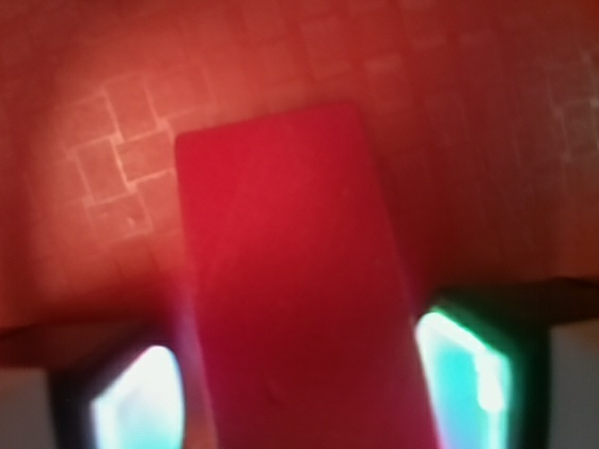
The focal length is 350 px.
> Camera-to-spot at pixel [488, 223] range?
[a] 11.9 cm
[b] 3.1 cm
[c] 1.6 cm
[d] 6.1 cm
[d] 6.1 cm
> Camera-to-spot at pixel [328, 335] range?
[a] 3.0 cm
[b] 5.3 cm
[b] 5.3 cm
> Camera-to-spot at pixel [161, 313] range?
[a] 6.2 cm
[b] 9.8 cm
[c] 3.9 cm
[d] 2.4 cm
[a] 6.2 cm
